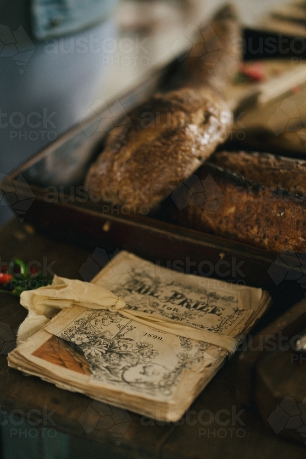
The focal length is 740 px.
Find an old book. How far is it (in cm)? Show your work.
Location: (138, 343)
Edge pixels: (8, 360), (264, 310)
Size in the image = √((264 − 8)² + (360 − 310)²) = 261 px
Physical size ≈ 20.1 cm
Distance from the camera = focal length × physical size / size in the image = 740 × 20.1 / 261 = 57.0 cm
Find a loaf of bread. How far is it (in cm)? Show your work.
Location: (168, 131)
Edge pixels: (113, 205), (239, 32)
Size in the image = √((239 − 113)² + (205 − 32)²) = 214 px
Physical size ≈ 20.4 cm
Distance from the camera = focal length × physical size / size in the image = 740 × 20.4 / 214 = 70.5 cm
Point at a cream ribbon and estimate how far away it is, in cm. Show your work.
Location: (102, 299)
Edge pixels: (21, 296), (236, 340)
Size in the image = √((236 − 21)² + (340 − 296)²) = 219 px
Physical size ≈ 17.6 cm
Distance from the camera = focal length × physical size / size in the image = 740 × 17.6 / 219 = 59.5 cm
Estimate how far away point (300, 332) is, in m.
0.534
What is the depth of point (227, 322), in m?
0.591
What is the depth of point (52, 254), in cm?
68.9
